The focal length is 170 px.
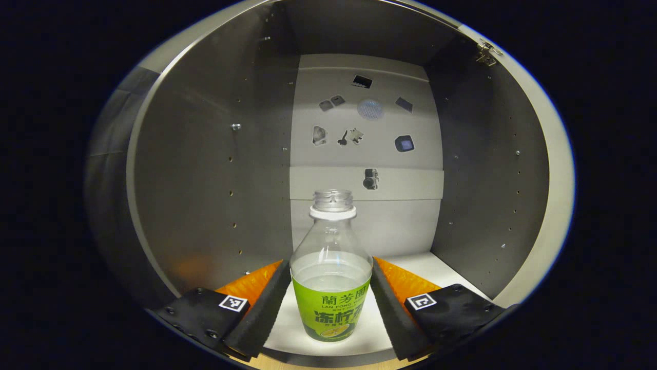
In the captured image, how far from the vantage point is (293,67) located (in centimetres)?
28.7

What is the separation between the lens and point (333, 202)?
0.100m

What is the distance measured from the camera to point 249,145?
6.44 inches

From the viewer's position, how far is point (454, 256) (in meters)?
0.252

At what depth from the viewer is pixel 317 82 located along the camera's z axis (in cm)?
33.6

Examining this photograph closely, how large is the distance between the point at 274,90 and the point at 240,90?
0.352 ft

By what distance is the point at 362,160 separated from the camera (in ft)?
1.137

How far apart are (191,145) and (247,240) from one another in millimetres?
130

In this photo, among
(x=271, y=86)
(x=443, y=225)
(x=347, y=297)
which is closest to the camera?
(x=347, y=297)

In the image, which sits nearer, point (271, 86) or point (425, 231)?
point (271, 86)

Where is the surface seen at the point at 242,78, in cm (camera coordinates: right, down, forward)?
(-8.9, -12.7, 11.7)

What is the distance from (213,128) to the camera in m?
0.099

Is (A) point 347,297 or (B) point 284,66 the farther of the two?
(B) point 284,66

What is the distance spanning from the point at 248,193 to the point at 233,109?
103 millimetres

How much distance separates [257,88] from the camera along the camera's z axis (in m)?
0.155

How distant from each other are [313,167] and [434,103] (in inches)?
15.28

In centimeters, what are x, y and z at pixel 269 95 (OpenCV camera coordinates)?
(-8.6, -15.0, 19.3)

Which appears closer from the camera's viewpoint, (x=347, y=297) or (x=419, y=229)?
(x=347, y=297)

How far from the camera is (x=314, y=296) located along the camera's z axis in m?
0.087

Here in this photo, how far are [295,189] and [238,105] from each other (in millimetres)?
241

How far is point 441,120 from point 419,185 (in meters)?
0.206

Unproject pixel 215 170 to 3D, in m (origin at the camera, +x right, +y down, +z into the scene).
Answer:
(-0.091, -0.015, 0.109)

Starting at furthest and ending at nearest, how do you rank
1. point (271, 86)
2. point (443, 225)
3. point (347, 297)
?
point (443, 225) > point (271, 86) > point (347, 297)
